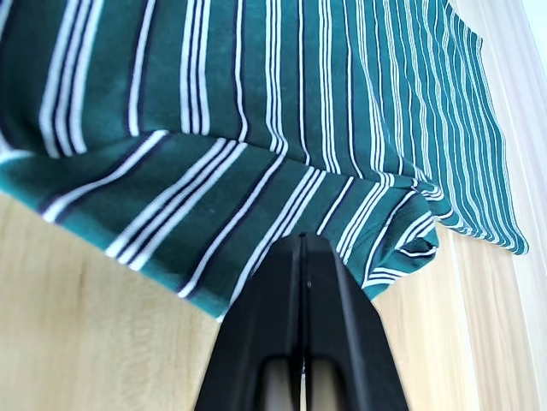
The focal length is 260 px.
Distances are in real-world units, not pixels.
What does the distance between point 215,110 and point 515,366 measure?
39.7 centimetres

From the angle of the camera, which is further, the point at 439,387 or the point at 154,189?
the point at 439,387

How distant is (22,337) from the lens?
0.082 metres

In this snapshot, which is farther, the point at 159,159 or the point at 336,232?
the point at 336,232

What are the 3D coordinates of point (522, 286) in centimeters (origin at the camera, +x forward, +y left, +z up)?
(34.1, -32.3, -9.0)

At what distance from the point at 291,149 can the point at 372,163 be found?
0.073 m

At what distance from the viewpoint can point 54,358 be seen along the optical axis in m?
0.086

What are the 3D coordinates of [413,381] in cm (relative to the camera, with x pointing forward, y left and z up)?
(17.9, -9.2, -11.2)

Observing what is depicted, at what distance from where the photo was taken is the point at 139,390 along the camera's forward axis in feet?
0.320

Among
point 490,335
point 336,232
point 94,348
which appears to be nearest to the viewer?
point 94,348

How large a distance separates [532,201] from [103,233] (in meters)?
0.602

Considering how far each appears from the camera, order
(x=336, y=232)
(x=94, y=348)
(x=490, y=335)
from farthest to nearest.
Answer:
(x=490, y=335)
(x=336, y=232)
(x=94, y=348)

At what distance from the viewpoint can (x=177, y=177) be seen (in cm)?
11.3

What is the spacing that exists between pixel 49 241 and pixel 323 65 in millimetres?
184

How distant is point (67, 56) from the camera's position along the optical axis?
0.097 metres

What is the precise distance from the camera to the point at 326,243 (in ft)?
0.262

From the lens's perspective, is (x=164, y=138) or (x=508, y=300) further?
(x=508, y=300)

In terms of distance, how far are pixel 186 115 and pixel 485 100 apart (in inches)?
17.67

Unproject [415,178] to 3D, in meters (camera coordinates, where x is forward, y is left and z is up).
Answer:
(0.212, -0.111, 0.033)

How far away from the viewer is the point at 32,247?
0.292 ft

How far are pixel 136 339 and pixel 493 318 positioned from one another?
337 mm

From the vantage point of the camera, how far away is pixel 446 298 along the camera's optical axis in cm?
22.5

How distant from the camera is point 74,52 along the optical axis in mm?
98
